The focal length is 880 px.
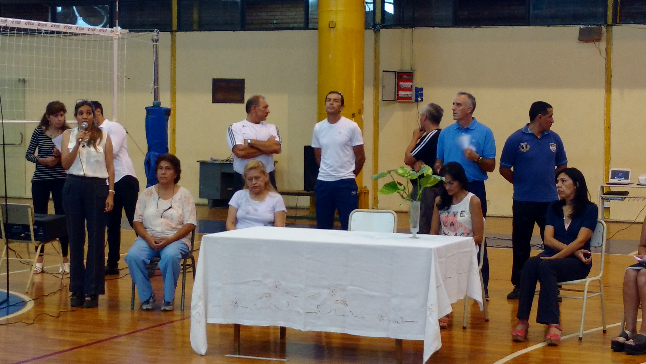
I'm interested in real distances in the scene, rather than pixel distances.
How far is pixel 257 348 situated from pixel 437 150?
227 cm

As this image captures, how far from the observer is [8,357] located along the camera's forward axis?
5071 millimetres

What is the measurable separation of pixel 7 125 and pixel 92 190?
847 centimetres

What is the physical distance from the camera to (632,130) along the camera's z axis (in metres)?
11.8

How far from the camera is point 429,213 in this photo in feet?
19.9

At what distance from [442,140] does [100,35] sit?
600 centimetres

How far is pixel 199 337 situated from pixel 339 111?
2439mm

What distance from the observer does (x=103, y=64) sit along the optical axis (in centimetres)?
1388

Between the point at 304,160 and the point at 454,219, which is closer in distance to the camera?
the point at 454,219

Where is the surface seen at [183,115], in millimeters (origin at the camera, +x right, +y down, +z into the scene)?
(-2157, -1021, 13690)

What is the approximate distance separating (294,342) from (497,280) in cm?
298

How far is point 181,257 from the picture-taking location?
253 inches

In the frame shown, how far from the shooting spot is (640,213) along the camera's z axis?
11912 mm

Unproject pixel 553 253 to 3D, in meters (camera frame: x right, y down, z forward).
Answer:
(1.49, 0.46, 5.70)

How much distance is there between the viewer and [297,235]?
17.2ft

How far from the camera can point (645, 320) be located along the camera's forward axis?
5.23 m

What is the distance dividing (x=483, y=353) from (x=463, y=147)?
187 cm

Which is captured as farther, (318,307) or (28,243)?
(28,243)

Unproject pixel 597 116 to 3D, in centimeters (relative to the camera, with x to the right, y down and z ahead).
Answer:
(374, -89, 1197)

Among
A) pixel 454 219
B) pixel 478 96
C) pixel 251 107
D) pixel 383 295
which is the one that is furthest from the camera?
pixel 478 96

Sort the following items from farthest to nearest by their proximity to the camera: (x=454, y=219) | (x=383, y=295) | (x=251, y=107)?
(x=251, y=107)
(x=454, y=219)
(x=383, y=295)

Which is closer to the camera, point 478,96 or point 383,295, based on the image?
point 383,295

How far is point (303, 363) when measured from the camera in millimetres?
4997
